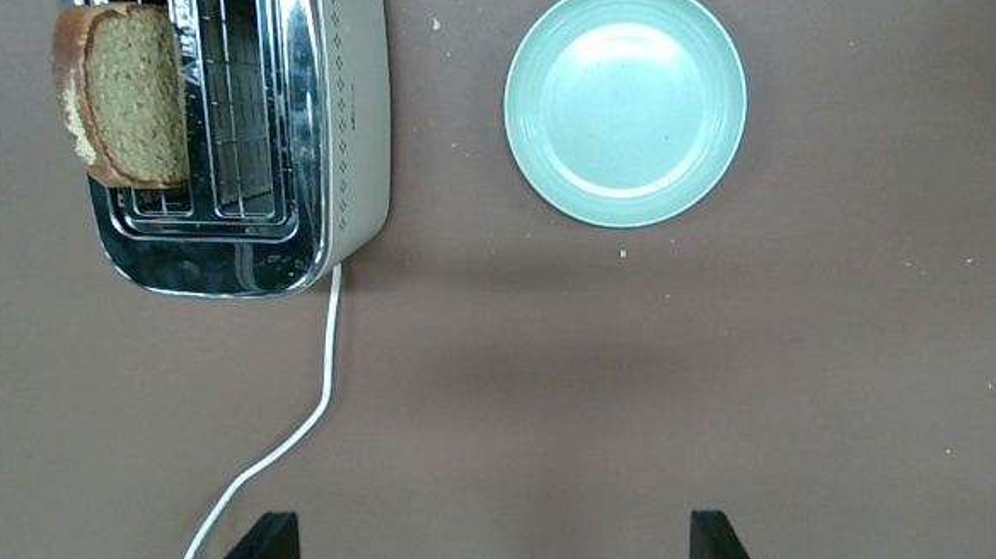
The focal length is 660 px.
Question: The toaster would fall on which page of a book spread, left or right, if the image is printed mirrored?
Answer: right

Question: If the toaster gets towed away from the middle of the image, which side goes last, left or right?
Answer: right

